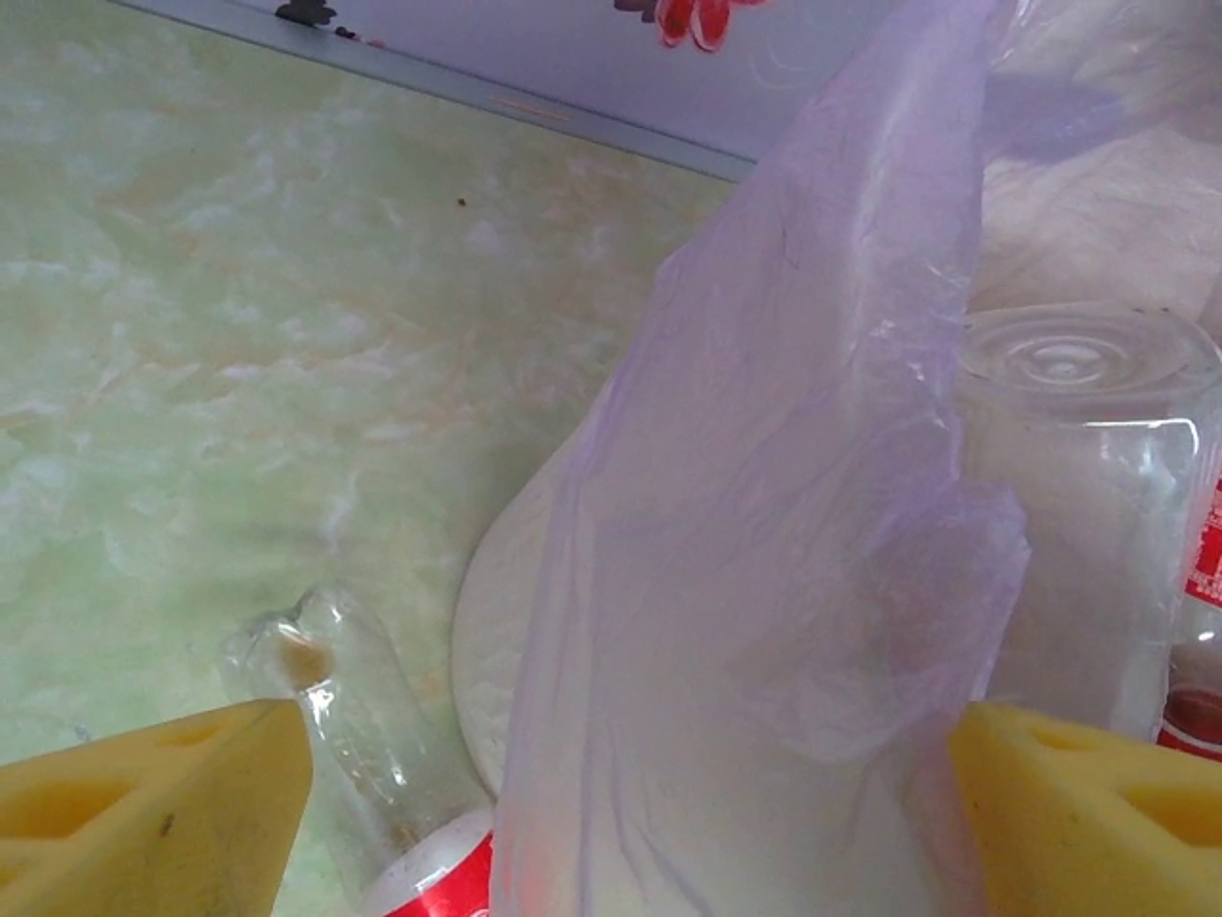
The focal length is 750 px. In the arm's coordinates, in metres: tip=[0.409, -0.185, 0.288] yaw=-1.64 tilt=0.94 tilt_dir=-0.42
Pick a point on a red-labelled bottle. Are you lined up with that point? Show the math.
Red-labelled bottle: at (401, 803)
Spot straight below the gripper: (362, 714)
Gap right in the image ≈ 0.021 m
Gap up in the image ≈ -0.036 m
Image right, in the arm's axes = (cos(yaw), sin(yaw)) = (cos(-1.64), sin(-1.64)) = (-0.069, -0.998)
Image up, in the arm's axes = (-sin(yaw), cos(yaw)) = (0.998, -0.069)
Move = gap right × image right + gap up × image up = 0.021 × (-0.069, -0.998) + (-0.036) × (0.998, -0.069) = (-0.037, -0.018) m
Target = tip + move = (0.409, -0.185) + (-0.037, -0.018) = (0.372, -0.203) m
Distance to move = √((-0.037)² + (-0.018)²) = 0.041 m
Lined up (within 0.02 m)? 0.041 ≥ 0.02, so no
